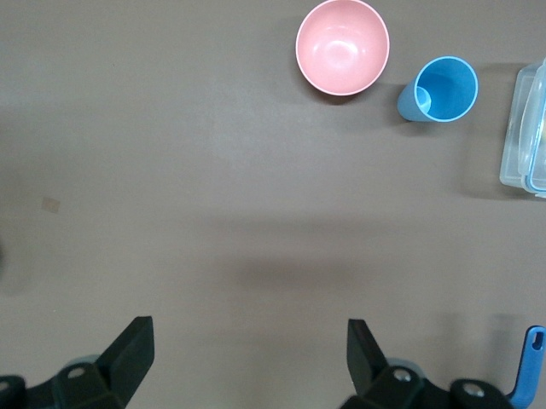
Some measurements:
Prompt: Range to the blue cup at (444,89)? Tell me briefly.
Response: It's about 0.494 m away.

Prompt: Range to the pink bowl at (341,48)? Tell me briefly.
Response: It's about 0.513 m away.

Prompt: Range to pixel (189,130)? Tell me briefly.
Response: It's about 0.549 m away.

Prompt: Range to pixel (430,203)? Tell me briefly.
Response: It's about 0.558 m away.

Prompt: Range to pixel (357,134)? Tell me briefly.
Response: It's about 0.545 m away.

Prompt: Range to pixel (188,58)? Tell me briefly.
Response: It's about 0.534 m away.

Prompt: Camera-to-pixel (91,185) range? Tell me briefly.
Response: 0.563 m or so.

